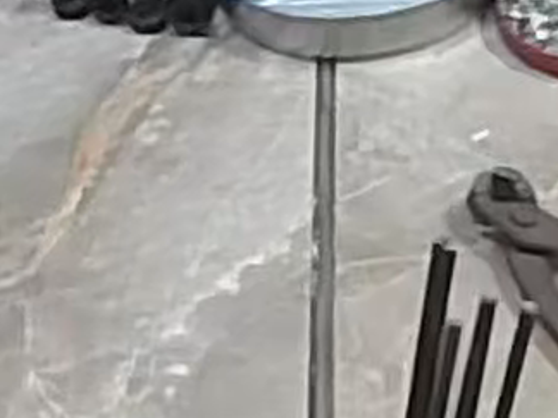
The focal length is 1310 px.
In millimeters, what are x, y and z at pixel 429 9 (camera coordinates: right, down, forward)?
(67, -88, 576)

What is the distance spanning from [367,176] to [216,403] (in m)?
0.12

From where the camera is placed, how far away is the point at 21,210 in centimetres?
53.6

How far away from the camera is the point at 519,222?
48.3cm

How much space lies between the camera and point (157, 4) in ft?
1.96

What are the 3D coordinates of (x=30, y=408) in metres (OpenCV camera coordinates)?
(-0.089, 0.072, 0.472)

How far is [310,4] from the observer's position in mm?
582

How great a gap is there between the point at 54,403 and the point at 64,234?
0.08 meters

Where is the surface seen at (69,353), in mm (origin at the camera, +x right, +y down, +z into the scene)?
(-77, 53, 486)

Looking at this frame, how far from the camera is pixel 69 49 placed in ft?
1.95

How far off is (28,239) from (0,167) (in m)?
0.04

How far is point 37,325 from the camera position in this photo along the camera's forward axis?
496mm

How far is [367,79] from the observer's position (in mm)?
563

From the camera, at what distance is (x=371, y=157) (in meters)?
0.53

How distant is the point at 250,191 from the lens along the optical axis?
0.53 m

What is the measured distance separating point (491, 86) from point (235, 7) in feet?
0.40
